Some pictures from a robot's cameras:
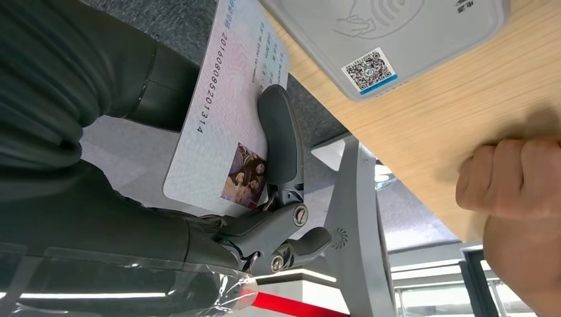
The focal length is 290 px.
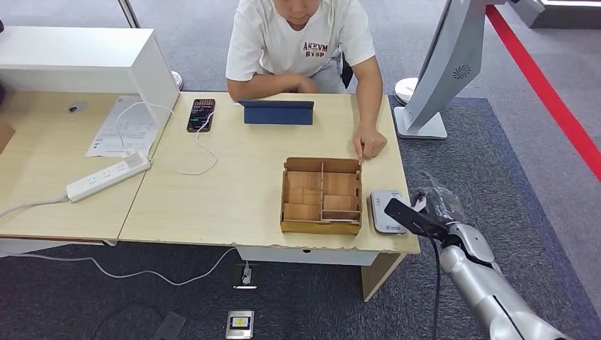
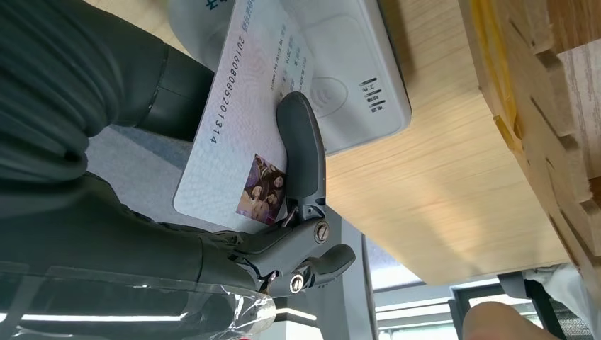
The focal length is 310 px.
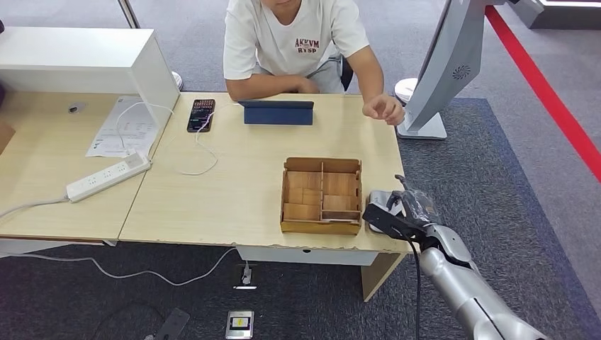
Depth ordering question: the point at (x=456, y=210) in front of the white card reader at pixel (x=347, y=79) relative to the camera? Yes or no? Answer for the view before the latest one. no
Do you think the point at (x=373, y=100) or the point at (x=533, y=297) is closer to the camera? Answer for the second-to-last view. point at (x=373, y=100)
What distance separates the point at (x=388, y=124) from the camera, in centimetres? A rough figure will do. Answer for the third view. 18
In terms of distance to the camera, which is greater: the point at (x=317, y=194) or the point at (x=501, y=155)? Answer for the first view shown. point at (x=317, y=194)
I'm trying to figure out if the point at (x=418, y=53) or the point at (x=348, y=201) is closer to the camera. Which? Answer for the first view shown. point at (x=418, y=53)
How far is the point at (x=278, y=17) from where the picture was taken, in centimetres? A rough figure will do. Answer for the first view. 14
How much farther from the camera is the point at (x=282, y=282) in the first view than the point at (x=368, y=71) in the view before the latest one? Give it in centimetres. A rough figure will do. 297
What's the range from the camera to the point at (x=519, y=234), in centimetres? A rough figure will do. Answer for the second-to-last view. 39
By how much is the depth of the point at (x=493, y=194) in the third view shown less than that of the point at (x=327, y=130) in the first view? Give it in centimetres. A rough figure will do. 115
